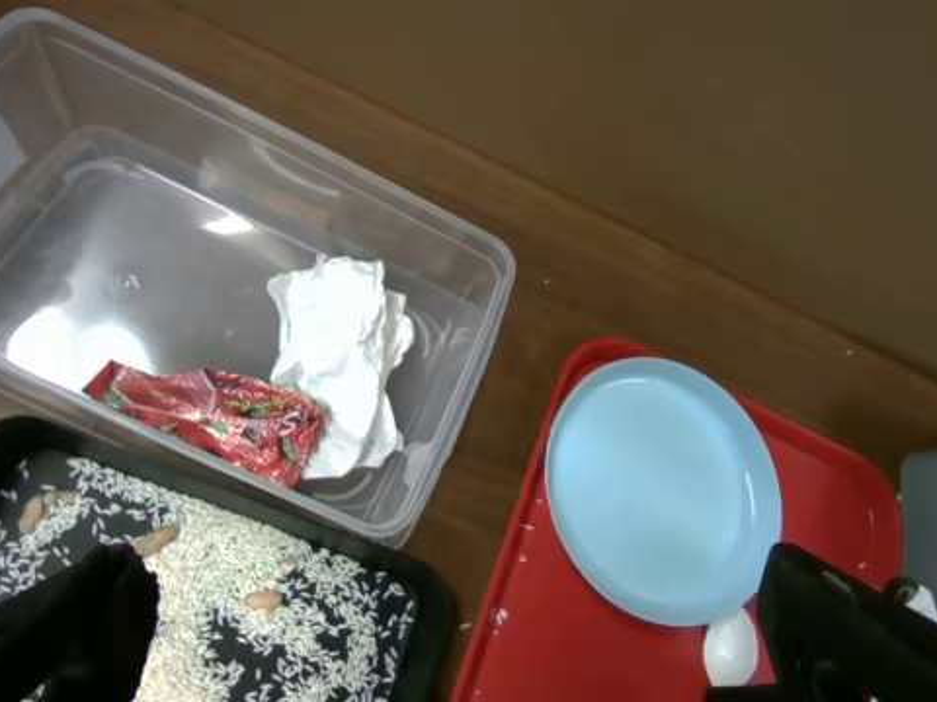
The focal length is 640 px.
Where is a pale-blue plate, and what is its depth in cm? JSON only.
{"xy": [662, 488], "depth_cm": 46.0}
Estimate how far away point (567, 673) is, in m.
0.40
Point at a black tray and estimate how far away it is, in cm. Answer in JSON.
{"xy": [424, 593], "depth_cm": 38.8}
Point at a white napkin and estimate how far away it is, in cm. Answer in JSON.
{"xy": [338, 351], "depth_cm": 39.0}
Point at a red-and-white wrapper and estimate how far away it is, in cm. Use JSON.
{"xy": [213, 412], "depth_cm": 37.8}
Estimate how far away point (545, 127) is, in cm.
48.5
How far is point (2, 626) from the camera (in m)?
0.07
